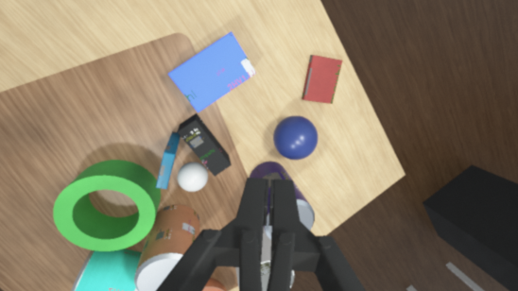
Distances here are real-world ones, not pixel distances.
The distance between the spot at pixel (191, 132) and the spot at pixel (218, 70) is 8.7 centimeters.
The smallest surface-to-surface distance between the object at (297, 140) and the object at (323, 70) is 2.6 centimeters.
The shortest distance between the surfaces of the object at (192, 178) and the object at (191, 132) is 0.7 centimeters.
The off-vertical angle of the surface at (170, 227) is 0°.
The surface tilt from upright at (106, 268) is 38°.
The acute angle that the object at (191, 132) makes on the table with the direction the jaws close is 56°.
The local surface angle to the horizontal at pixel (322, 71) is 0°.
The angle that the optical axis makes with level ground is 66°.
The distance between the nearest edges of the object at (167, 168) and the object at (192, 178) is 1.0 centimeters.
